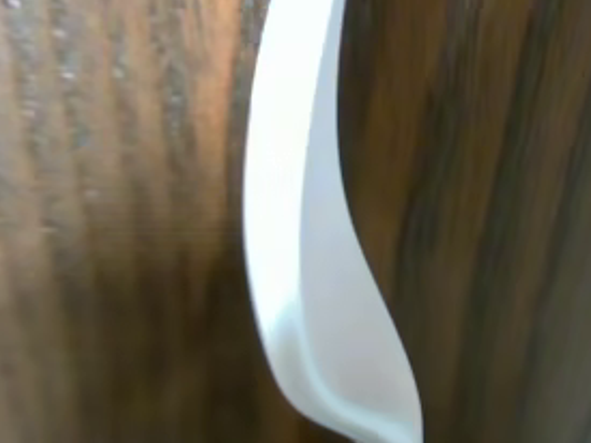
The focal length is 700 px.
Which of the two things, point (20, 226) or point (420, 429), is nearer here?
point (20, 226)

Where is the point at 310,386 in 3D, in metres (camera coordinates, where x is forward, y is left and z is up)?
(0.082, -0.002, -0.019)

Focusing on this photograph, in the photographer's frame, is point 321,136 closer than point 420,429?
Yes

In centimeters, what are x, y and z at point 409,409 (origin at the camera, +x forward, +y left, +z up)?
(8.7, -1.5, -2.4)

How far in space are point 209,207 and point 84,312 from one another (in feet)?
0.056

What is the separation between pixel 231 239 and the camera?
72 millimetres

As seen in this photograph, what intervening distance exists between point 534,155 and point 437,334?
0.083 feet

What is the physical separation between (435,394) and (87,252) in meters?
0.048

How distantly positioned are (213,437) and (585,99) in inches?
2.30

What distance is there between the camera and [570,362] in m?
0.094

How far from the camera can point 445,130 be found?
71mm

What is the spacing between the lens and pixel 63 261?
0.070 meters

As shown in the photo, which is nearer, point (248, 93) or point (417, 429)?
point (248, 93)

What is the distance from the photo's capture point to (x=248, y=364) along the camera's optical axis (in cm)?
8.1

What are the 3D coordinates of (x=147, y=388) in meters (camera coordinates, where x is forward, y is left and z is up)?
(0.080, 0.016, -0.019)

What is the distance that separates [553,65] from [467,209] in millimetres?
18

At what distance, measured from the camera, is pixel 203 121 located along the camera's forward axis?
0.215 feet

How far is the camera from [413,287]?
81mm

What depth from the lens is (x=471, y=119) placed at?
7.1 centimetres

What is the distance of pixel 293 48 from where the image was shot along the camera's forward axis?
2.49 inches

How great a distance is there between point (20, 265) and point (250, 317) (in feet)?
0.076
